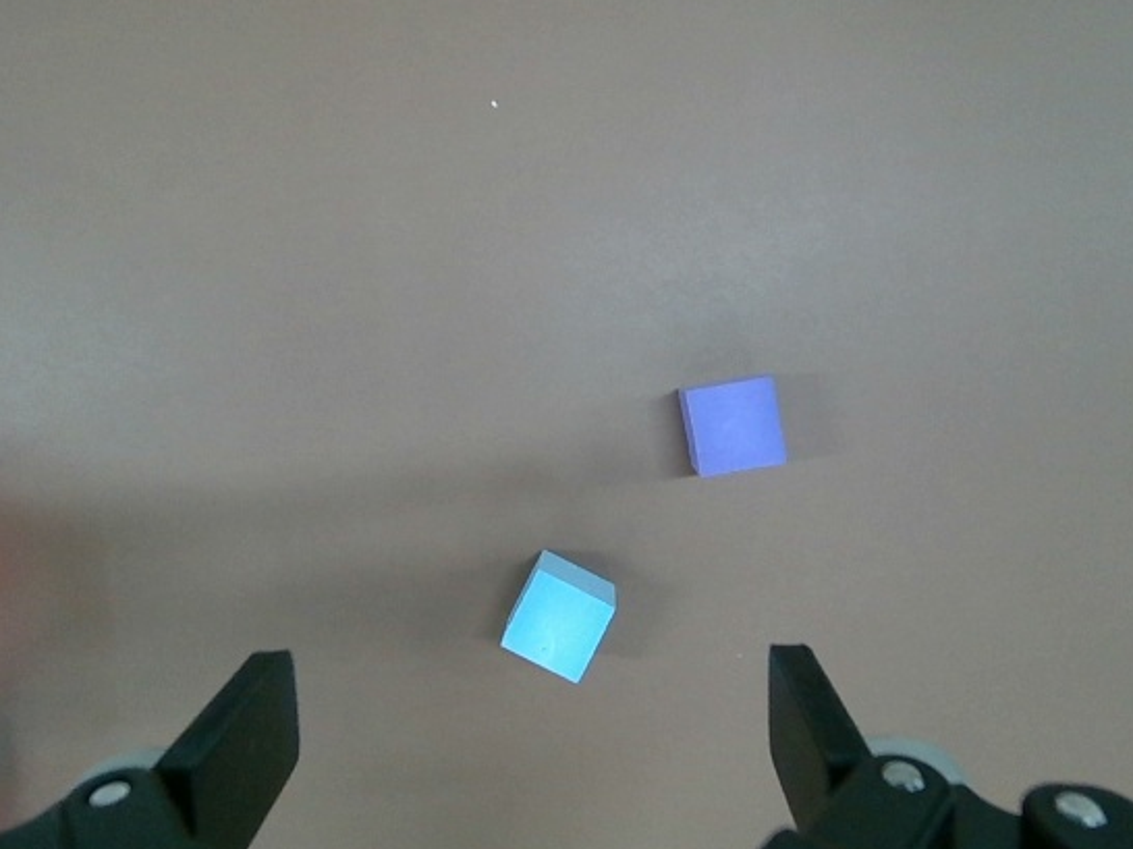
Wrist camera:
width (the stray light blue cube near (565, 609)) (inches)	2.4
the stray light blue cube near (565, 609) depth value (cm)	54.5
